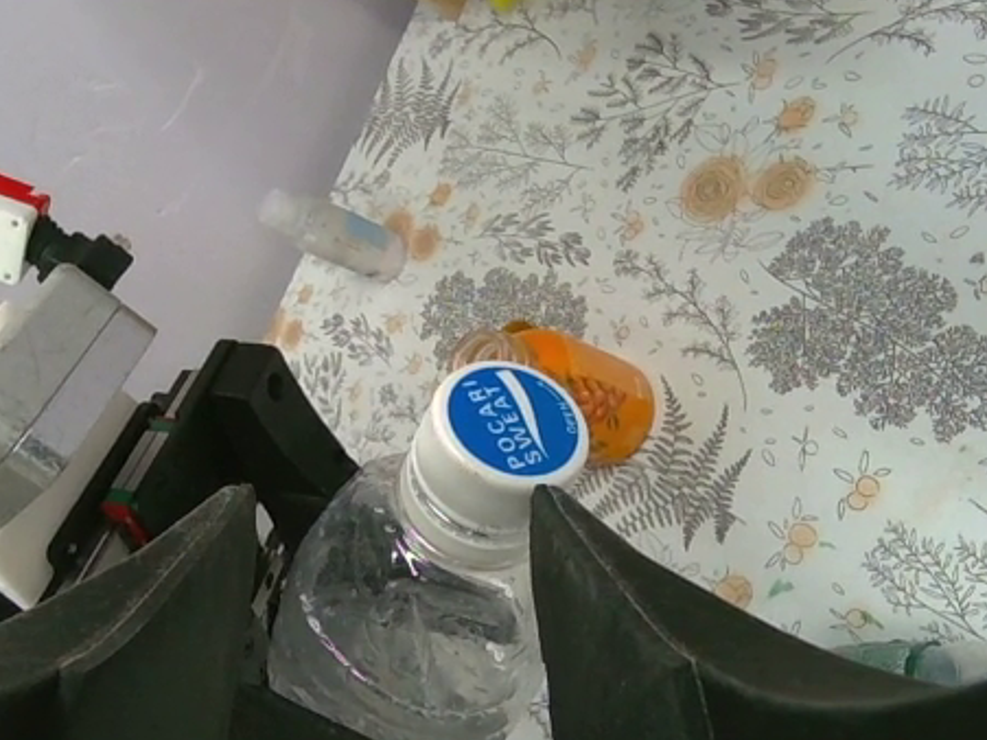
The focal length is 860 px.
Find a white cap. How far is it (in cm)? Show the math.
Location: (502, 432)
Endpoints: (421, 533), (551, 379)
Size in pixels = √((551 − 421)² + (533 − 379)²) = 202 px
Actual size ≈ 3.8 cm
Distance from the camera = focal length × actual size / size in pixels = 860 × 3.8 / 202 = 16.2 cm
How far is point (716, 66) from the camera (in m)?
0.50
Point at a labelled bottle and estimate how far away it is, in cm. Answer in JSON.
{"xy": [405, 640], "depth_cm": 18.9}
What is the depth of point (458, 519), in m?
0.16
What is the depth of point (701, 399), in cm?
45.6
